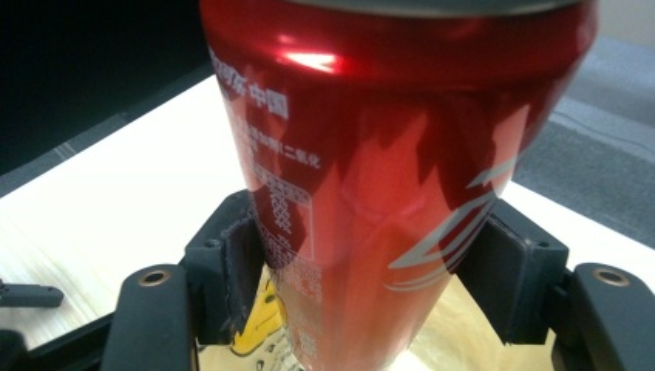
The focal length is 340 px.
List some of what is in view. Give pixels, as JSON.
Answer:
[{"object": "shiny red aluminium drink can", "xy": [386, 192]}]

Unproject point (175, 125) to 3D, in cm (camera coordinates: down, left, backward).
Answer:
(-7.9, 20.1, -44.4)

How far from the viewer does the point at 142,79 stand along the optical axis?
102.5 centimetres

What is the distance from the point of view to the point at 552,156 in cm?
123.1

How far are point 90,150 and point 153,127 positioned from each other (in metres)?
0.08

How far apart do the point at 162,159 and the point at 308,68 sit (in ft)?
1.38

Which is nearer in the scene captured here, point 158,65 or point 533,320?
point 533,320

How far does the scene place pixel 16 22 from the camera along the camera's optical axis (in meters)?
0.77

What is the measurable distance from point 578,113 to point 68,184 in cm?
167.4

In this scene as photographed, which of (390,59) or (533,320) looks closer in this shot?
(390,59)

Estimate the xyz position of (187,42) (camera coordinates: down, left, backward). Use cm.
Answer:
(-45.9, 44.8, -107.5)

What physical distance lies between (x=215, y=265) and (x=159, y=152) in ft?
1.31

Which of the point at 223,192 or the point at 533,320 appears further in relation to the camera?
the point at 223,192

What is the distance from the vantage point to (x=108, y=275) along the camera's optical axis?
1.037ft

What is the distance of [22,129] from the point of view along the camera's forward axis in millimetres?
869

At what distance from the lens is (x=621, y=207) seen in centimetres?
108.7

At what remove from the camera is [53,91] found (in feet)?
2.87

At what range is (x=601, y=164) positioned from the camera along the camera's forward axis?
1.20 metres
